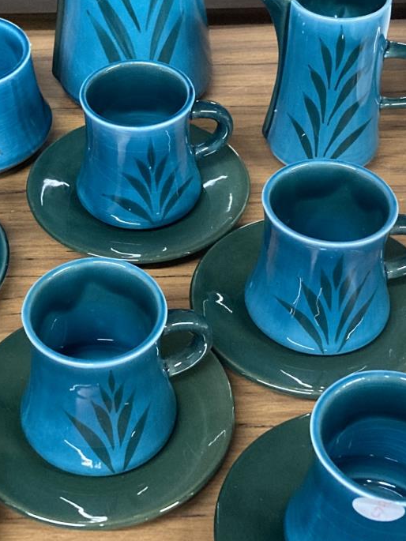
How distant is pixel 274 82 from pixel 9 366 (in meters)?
0.37

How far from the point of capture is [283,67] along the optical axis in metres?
0.76

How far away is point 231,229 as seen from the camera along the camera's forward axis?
0.74m

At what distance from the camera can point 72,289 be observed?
0.59 m

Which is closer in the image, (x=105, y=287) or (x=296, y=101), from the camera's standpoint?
(x=105, y=287)

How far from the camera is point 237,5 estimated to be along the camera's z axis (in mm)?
1484

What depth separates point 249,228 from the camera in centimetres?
72

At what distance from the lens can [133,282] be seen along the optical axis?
1.89 feet

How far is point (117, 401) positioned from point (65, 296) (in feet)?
0.25

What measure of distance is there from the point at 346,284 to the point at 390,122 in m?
0.28

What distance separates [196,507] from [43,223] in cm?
24

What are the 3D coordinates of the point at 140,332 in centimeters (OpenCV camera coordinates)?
(-4, 4, 60)

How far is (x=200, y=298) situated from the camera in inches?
26.5

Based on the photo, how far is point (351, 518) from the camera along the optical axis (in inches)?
19.4

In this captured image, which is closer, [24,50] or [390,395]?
[390,395]

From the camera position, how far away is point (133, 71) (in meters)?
0.71

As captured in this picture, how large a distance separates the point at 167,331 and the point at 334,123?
26cm

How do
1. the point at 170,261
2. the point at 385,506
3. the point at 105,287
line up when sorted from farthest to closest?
the point at 170,261 > the point at 105,287 > the point at 385,506

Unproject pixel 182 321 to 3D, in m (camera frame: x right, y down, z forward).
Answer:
(-0.01, 0.03, 0.57)

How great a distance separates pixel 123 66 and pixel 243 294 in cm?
18

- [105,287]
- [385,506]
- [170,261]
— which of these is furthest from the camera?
[170,261]

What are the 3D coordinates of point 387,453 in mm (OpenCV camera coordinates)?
(98, 97, 569)
